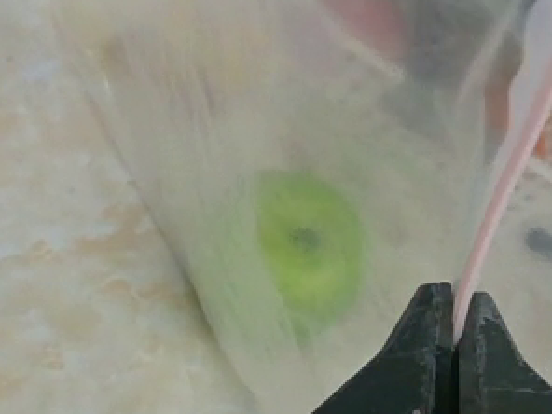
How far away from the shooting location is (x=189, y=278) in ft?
1.315

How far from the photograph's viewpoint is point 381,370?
0.339 feet

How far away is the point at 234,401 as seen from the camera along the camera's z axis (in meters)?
0.380

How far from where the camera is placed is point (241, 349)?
37.6cm

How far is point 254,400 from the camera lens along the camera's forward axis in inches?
15.18

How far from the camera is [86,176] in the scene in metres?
0.404

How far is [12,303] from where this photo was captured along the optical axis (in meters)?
0.356

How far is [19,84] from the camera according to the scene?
16.21 inches

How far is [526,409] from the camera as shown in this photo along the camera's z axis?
8.8 cm
